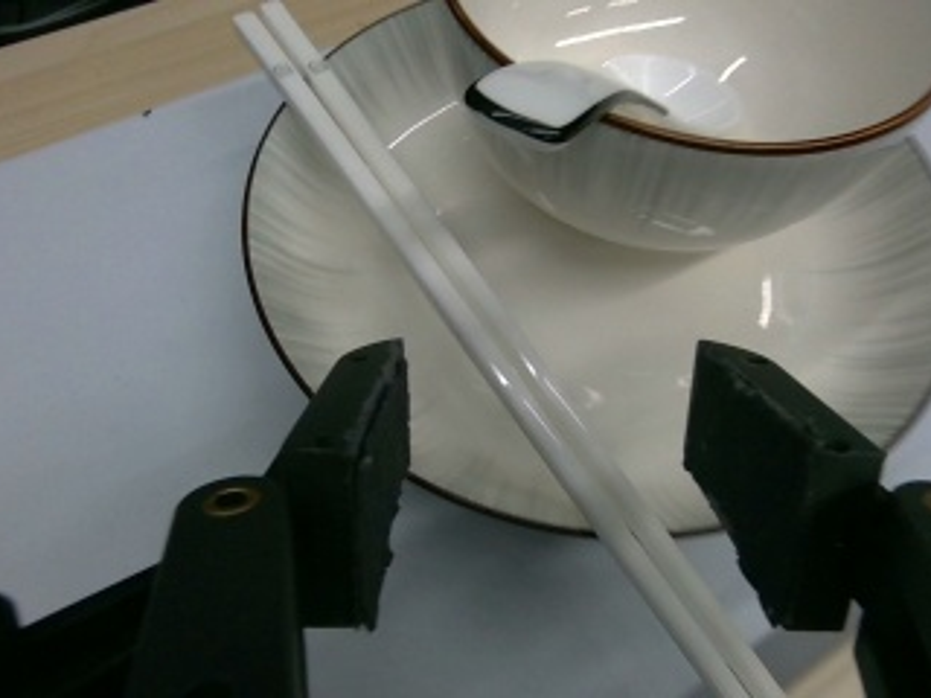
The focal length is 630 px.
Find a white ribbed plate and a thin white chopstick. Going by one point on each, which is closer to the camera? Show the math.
White ribbed plate: pixel (836, 295), depth ≈ 17.1 cm
Thin white chopstick: pixel (592, 475), depth ≈ 12.1 cm
Compare the depths: 12.1 < 17.1
Closer: thin white chopstick
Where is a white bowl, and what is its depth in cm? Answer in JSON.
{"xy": [792, 79], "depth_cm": 16.2}
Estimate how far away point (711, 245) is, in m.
0.147
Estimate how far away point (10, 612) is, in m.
0.057
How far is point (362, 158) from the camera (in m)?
0.161
